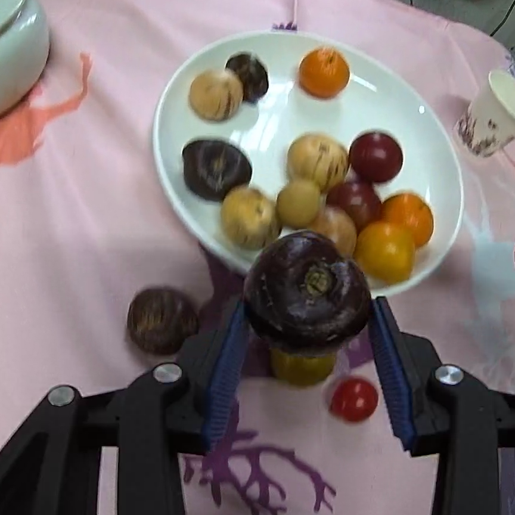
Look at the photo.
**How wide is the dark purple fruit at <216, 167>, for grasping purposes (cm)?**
4.6 cm.

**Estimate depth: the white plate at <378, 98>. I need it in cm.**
34.7 cm.

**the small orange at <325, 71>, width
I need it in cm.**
4.5 cm.

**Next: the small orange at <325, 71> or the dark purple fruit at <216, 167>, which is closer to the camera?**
The dark purple fruit.

